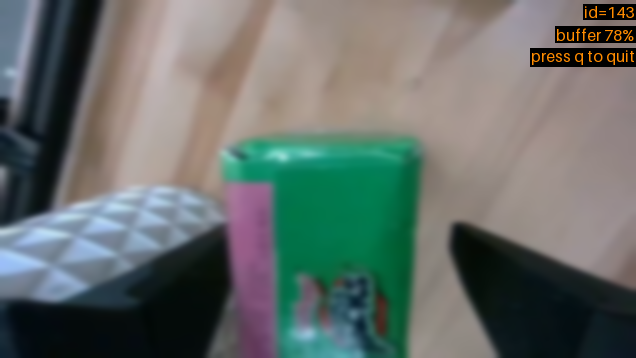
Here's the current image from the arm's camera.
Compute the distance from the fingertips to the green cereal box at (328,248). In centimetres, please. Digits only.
4.3

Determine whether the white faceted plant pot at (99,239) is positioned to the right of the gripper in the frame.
No.

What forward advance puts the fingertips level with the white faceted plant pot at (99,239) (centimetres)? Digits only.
1.6

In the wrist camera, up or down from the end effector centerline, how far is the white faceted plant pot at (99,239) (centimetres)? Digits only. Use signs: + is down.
1.0

